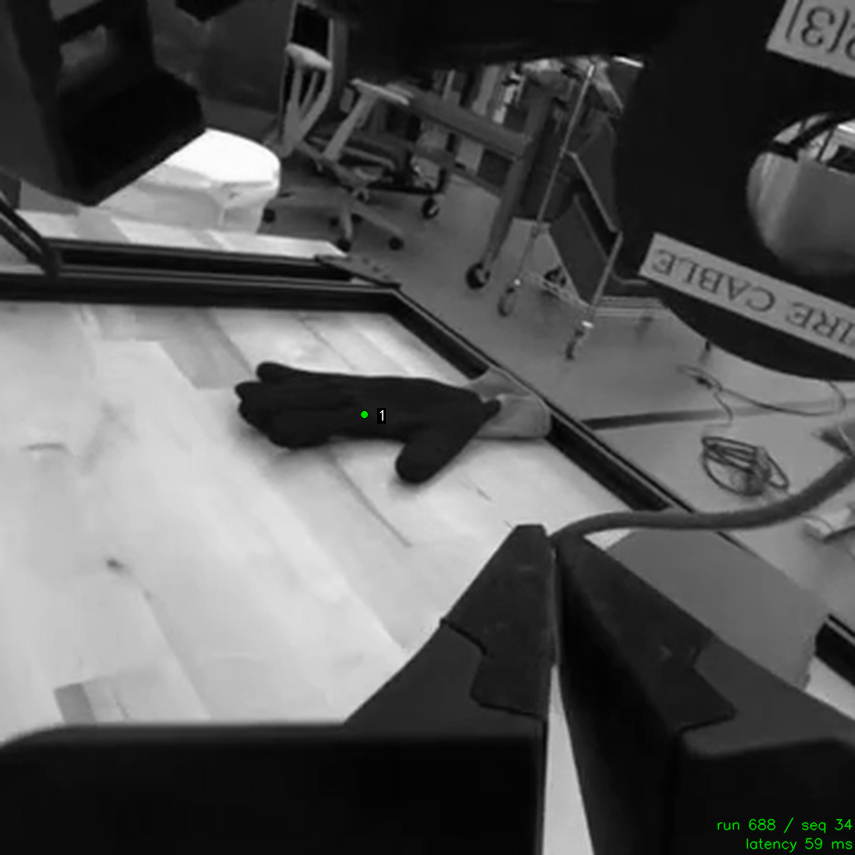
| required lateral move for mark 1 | left |
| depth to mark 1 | 48.5 centimetres |
